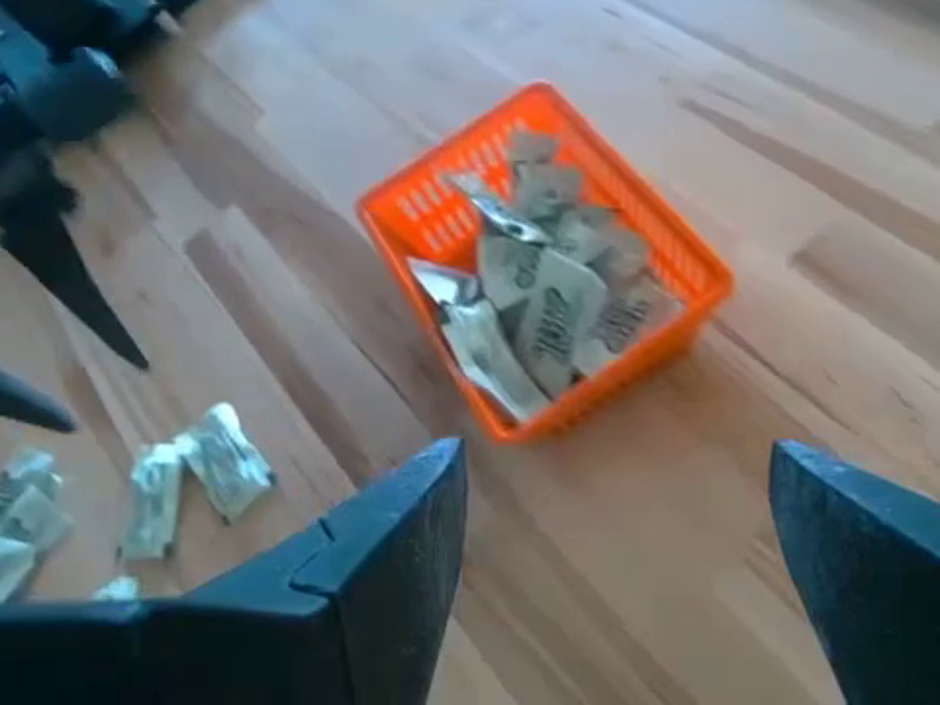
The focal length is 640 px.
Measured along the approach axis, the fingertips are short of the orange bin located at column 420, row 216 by 234 mm.
